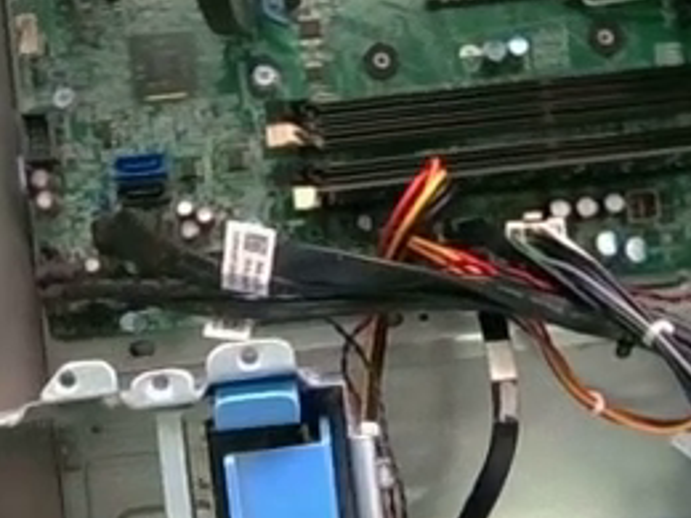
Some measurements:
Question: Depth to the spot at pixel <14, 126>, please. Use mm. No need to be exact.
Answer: around 352mm

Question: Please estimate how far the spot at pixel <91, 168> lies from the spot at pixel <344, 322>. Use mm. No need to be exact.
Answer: around 108mm

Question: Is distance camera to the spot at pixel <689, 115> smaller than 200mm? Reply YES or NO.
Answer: NO

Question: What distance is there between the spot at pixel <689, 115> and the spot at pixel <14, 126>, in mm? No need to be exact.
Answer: around 222mm

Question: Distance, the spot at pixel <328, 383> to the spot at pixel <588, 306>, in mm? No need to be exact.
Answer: around 105mm

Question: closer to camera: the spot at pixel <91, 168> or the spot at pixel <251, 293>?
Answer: the spot at pixel <251, 293>

